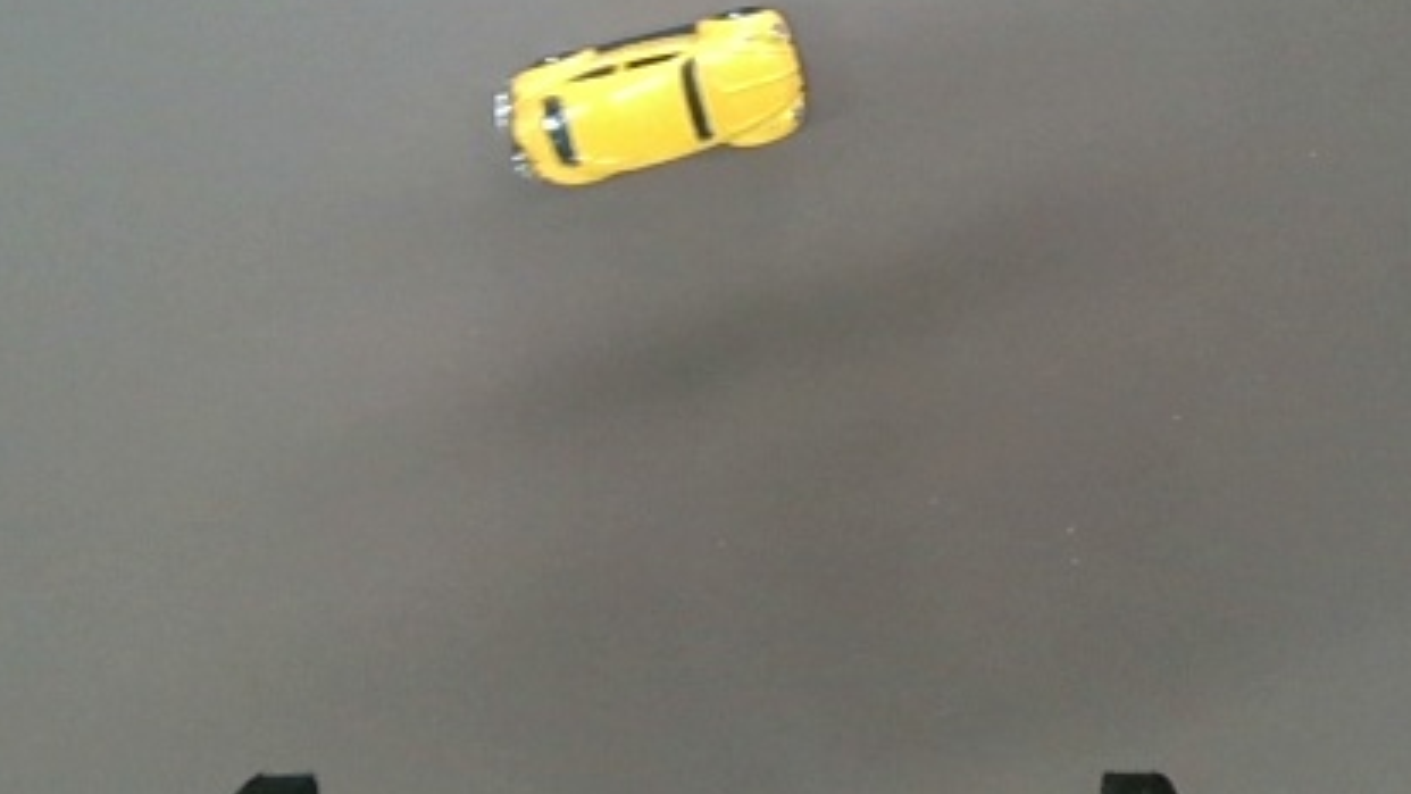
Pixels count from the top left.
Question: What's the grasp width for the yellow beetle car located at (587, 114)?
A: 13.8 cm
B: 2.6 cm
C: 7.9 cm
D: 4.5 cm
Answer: D: 4.5 cm

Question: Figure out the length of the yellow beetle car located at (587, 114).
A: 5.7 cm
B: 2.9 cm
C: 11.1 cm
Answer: C: 11.1 cm

